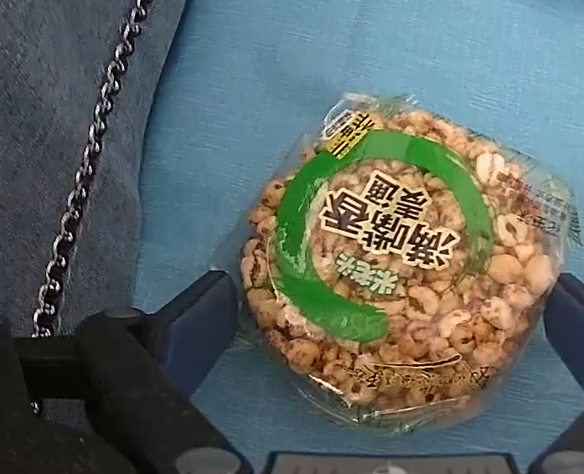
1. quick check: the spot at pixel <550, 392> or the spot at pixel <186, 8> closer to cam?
spot at pixel <550, 392>
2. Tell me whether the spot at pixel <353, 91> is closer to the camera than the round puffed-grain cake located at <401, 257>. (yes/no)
no
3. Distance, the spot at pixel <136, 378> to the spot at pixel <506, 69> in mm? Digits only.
171
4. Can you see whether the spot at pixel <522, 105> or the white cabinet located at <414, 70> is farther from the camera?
not in frame
